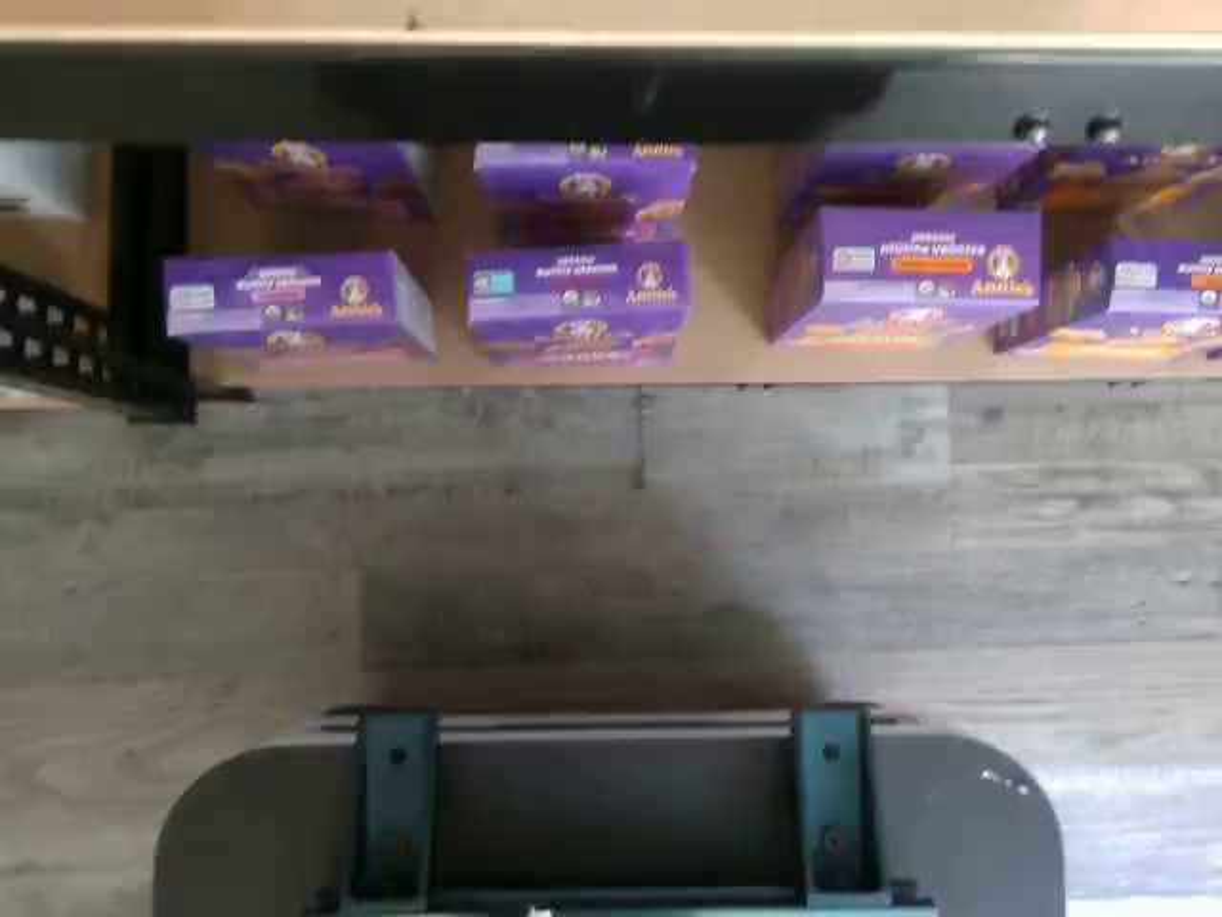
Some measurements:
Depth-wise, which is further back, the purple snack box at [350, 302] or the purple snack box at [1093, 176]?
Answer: The purple snack box at [1093, 176] is the more distant one.
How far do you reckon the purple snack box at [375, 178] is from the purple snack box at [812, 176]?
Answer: Around 302mm.
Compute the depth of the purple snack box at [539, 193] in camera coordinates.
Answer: It's about 761mm away.
